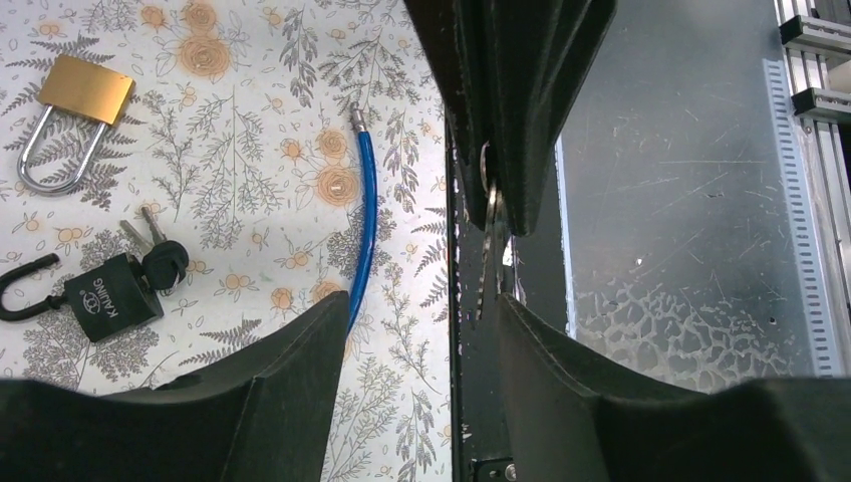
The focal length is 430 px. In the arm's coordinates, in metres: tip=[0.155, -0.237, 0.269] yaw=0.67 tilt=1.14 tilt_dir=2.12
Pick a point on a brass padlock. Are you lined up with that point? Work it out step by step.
Brass padlock: pixel (86, 90)
Where the gripper would land if it went straight down: (355, 334)
Gap right in the picture ≈ -0.232 m
Gap up in the picture ≈ 0.192 m
Picture right, in the arm's axes = (cos(yaw), sin(yaw)) = (cos(0.67), sin(0.67)) = (0.784, 0.621)
Picture up, in the arm's axes = (-sin(yaw), cos(yaw)) = (-0.621, 0.784)
Move = gap right × picture right + gap up × picture up = -0.232 × (0.784, 0.621) + 0.192 × (-0.621, 0.784) = (-0.301, 0.006) m
Goal = tip + move = (0.155, -0.237) + (-0.301, 0.006) = (-0.146, -0.231) m
Distance to move = √((-0.301)² + 0.006²) = 0.301 m
Lined up (within 0.02 m)? 0.301 ≥ 0.02, so no
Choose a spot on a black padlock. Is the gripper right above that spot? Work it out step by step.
Black padlock: pixel (110, 296)
Where the gripper would land if it went straight down: (355, 334)
Gap right in the picture ≈ -0.188 m
Gap up in the picture ≈ 0.024 m
Picture right, in the arm's axes = (cos(yaw), sin(yaw)) = (cos(0.67), sin(0.67)) = (0.784, 0.621)
Picture up, in the arm's axes = (-sin(yaw), cos(yaw)) = (-0.621, 0.784)
Move = gap right × picture right + gap up × picture up = -0.188 × (0.784, 0.621) + 0.024 × (-0.621, 0.784) = (-0.162, -0.098) m
Goal = tip + move = (0.155, -0.237) + (-0.162, -0.098) = (-0.007, -0.335) m
Distance to move = √((-0.162)² + (-0.098)²) = 0.189 m
Lined up (within 0.02 m)? 0.189 ≥ 0.02, so no
